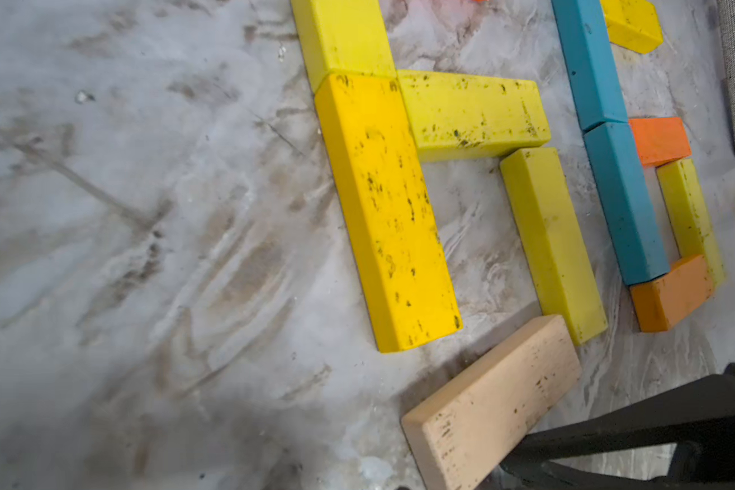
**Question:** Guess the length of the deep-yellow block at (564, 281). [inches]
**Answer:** Probably 3.4 in.

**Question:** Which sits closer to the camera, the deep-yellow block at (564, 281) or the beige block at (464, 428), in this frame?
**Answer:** The beige block sits closer.

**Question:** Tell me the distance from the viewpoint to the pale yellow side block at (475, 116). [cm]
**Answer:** Its depth is about 15.6 cm.

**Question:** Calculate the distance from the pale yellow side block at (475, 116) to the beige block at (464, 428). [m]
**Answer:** Estimated: 0.116 m.

